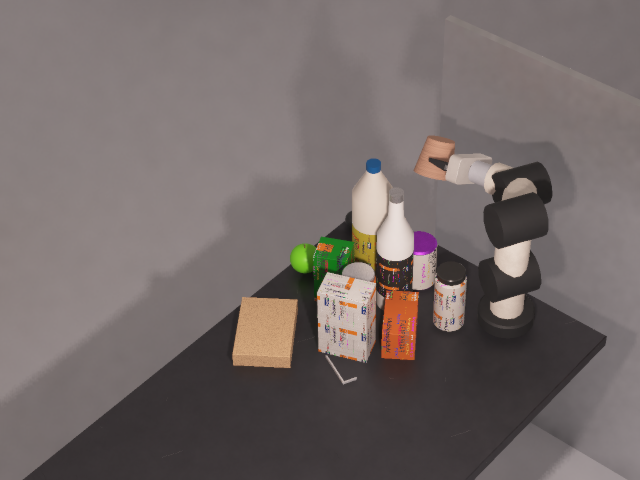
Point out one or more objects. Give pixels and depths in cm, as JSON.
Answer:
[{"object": "box", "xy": [265, 332], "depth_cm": 308.8}]

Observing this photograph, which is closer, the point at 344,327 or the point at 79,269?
the point at 344,327

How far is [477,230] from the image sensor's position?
3.678 metres

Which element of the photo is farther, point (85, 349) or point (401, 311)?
point (85, 349)

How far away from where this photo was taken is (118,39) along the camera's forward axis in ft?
17.263

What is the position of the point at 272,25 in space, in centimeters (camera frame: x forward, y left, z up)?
(530.8, 16.7, 75.2)

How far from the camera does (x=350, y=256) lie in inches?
122.91

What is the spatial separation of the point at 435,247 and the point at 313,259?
259mm

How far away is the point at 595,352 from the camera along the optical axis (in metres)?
3.101

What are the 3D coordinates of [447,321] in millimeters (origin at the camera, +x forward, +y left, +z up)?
(3100, -261, -167)

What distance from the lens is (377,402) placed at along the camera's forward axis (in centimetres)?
298.8

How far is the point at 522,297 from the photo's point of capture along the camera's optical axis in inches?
121.23

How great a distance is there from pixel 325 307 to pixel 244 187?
5.624ft

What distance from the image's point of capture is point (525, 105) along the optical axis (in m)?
3.336

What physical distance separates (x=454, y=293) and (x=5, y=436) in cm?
147.3

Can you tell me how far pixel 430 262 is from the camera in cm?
316.7

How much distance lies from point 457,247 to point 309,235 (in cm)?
82.6
